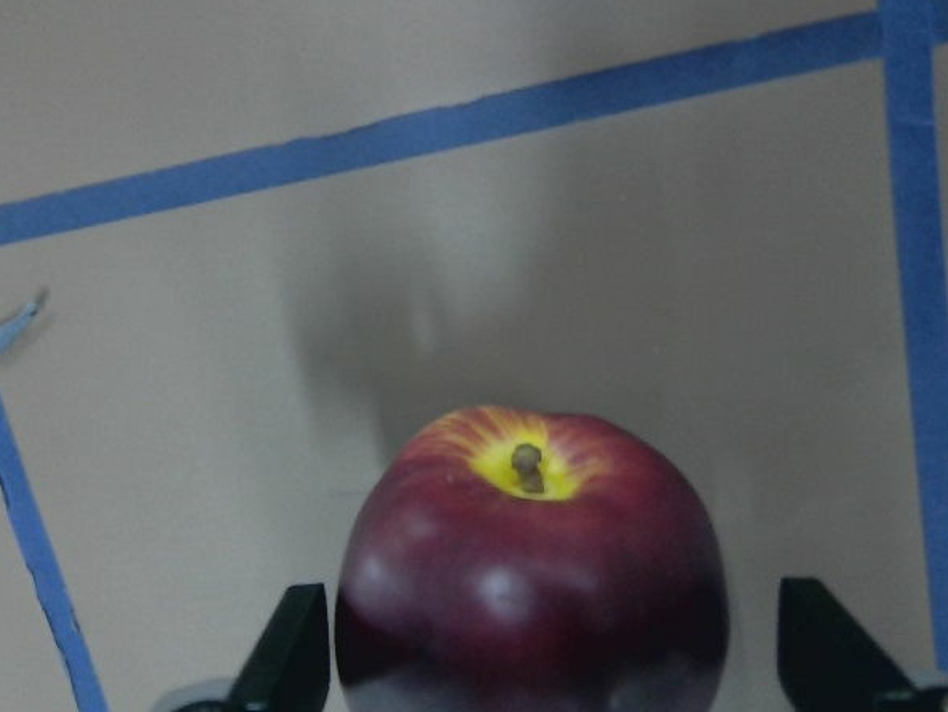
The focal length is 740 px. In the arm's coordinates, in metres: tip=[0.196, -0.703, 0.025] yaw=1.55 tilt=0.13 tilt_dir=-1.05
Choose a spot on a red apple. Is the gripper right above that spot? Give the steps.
Red apple: pixel (530, 569)
Going straight down, the gripper lands at: (548, 597)
Error right in the image ≈ -0.001 m
Error up in the image ≈ 0.023 m
Image right, in the arm's axes = (cos(yaw), sin(yaw)) = (cos(1.55), sin(1.55)) = (0.021, 1.000)
Image up, in the arm's axes = (-sin(yaw), cos(yaw)) = (-1.000, 0.021)
Move = error right × image right + error up × image up = -0.001 × (0.021, 1.000) + 0.023 × (-1.000, 0.021) = (-0.023, -0.001) m
Target = tip + move = (0.196, -0.703) + (-0.023, -0.001) = (0.173, -0.704) m
Distance to move = √((-0.023)² + (-0.001)²) = 0.023 m
Lined up (within 0.02 m)? 0.023 ≥ 0.02, so no
